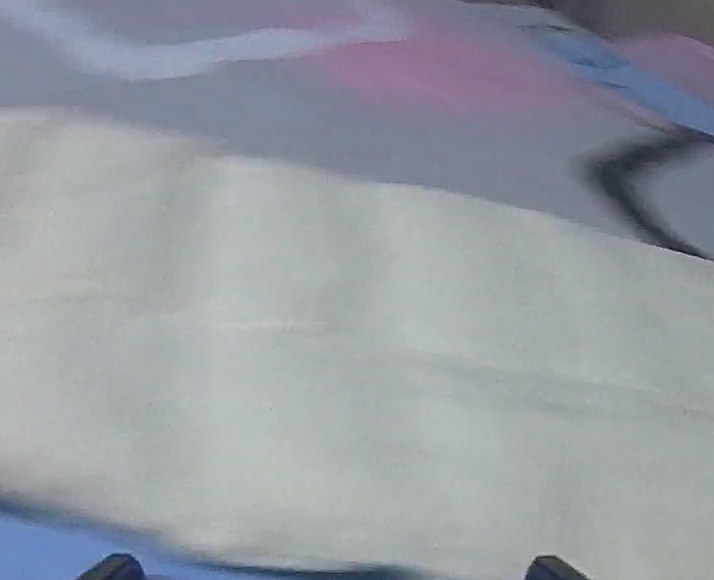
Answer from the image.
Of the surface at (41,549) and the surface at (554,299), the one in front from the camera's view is the surface at (41,549).
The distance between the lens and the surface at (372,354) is twenty centimetres.
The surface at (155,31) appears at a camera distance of thirty-eight centimetres.
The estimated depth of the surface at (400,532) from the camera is seventeen centimetres.
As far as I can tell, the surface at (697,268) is thirty centimetres from the camera.
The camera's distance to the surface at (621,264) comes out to twenty-eight centimetres.
